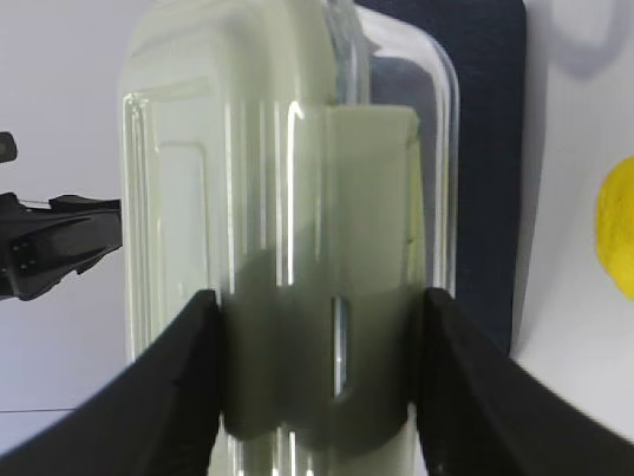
Give me the depth of the bag at pixel [487, 119].
Options: 32.4cm | 20.5cm
32.4cm
I need to know which is nearer the camera, the point at [466, 86] or the point at [159, 341].
Options: the point at [466, 86] | the point at [159, 341]
the point at [159, 341]
From where this photo was taken, how far away is the point at [484, 377]?
Options: 21.4cm | 8.5cm | 5.3cm | 13.5cm
8.5cm
